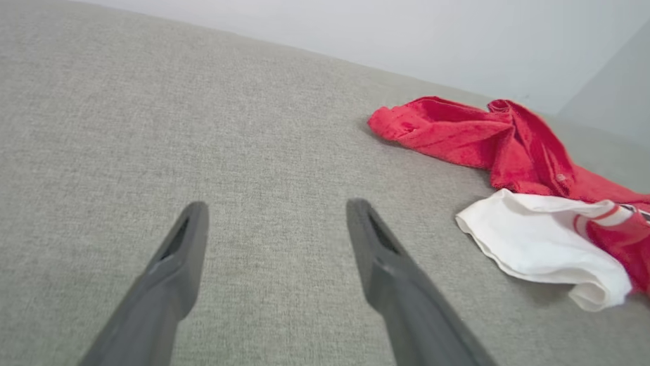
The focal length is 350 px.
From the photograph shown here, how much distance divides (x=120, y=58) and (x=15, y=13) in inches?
5.13

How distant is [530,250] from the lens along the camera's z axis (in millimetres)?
273

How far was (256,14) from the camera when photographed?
506 mm

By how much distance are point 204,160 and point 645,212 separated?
38.0 cm

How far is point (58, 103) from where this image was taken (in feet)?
0.74

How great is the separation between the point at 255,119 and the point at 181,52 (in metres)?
0.12

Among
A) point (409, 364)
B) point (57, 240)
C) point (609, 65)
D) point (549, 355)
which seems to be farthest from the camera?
point (609, 65)

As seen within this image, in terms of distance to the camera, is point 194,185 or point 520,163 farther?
point 520,163

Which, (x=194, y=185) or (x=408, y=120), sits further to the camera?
(x=408, y=120)

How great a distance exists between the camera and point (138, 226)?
0.19 metres

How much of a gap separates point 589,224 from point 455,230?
4.28 inches

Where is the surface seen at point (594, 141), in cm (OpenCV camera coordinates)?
(36.5, -5.8, 51.0)

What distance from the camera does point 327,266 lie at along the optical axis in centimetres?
21.8

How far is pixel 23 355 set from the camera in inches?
5.51

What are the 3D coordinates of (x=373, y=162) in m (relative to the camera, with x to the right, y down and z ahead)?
(0.039, -0.017, 0.294)

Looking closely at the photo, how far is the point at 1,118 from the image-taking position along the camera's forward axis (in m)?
0.20

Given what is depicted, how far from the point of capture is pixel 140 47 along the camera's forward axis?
30.3cm

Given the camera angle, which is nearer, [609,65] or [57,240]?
[57,240]

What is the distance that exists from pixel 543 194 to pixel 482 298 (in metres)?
0.12

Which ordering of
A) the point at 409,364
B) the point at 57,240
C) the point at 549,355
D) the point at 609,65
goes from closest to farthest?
1. the point at 409,364
2. the point at 57,240
3. the point at 549,355
4. the point at 609,65

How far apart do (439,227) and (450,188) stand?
0.05 m

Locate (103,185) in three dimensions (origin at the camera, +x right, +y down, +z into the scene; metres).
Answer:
(-0.135, 0.002, 0.198)

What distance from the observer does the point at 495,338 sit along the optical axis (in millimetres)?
233
